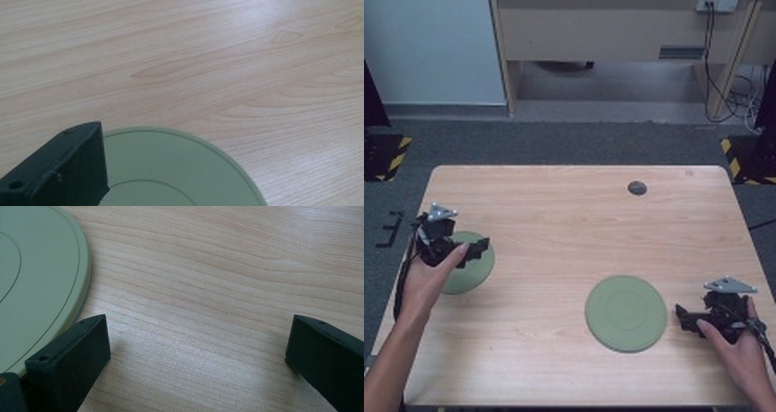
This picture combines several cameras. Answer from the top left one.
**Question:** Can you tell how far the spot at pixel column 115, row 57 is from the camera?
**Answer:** ~24.6 cm

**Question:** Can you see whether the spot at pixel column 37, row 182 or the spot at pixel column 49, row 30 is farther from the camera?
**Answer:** the spot at pixel column 49, row 30

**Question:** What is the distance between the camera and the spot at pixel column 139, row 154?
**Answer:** ~19.2 cm

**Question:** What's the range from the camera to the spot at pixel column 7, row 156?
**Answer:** ~19.7 cm

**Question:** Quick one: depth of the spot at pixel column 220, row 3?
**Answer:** ~28.7 cm

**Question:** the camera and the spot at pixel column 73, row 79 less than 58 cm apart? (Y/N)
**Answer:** Y

